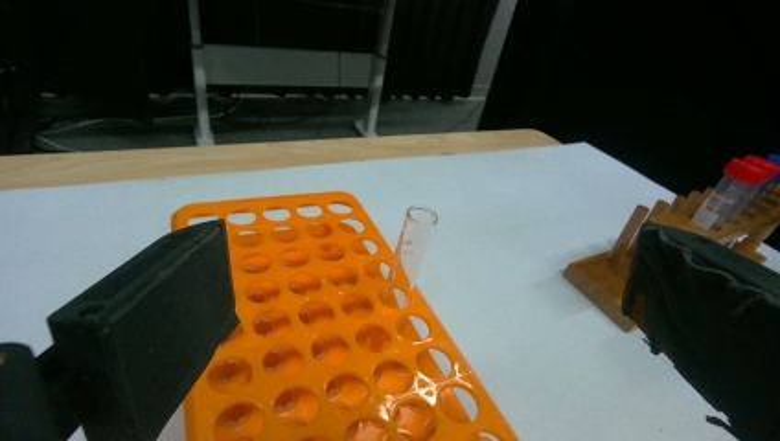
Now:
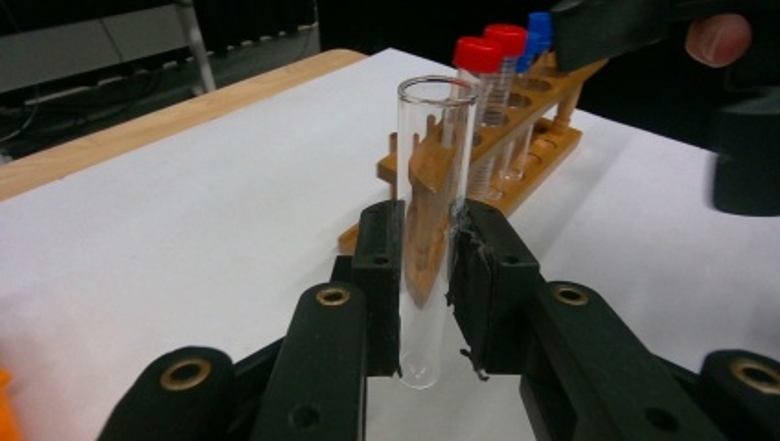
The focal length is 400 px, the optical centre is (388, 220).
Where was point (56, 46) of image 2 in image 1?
[279, 62]
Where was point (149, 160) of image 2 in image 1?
[417, 168]
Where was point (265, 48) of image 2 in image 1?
[419, 106]
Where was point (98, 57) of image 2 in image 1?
[302, 78]
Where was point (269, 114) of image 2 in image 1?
[495, 163]
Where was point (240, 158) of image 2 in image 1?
[479, 188]
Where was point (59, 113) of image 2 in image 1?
[252, 109]
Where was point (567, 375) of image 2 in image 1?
on the gripper
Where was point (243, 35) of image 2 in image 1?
[407, 91]
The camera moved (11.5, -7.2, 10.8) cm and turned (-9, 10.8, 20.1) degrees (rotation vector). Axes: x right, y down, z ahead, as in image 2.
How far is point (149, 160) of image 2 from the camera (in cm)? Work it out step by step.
In image 1: (417, 168)
Lens distortion: small
With the camera's turn undone = (417, 168) rotated by (9, -10.8, -20.1) degrees = (311, 109)
Disparity in x = 311 - 149 = 162 px
Pixels from centre = 311 - 388 = -77 px
Depth = (focal length · move right - pixels from centre · move ahead) / disparity = (400 · 11.5 - (-77) · 10.8) / 162 = (4600 - (-831.6)) / 162 = 5431.6 / 162 = 33.5 cm
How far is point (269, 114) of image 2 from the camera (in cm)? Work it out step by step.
In image 1: (495, 163)
Lens distortion: small
With the camera's turn undone = (495, 163) rotated by (9, -10.8, -20.1) degrees = (384, 79)
Disparity in x = 384 - 269 = 115 px
Pixels from centre = 384 - 388 = -4 px
Depth = (focal length · move right - pixels from centre · move ahead) / disparity = (400 · 11.5 - (-4) · 10.8) / 115 = (4600 - (-43.2)) / 115 = 4643.2 / 115 = 40.4 cm
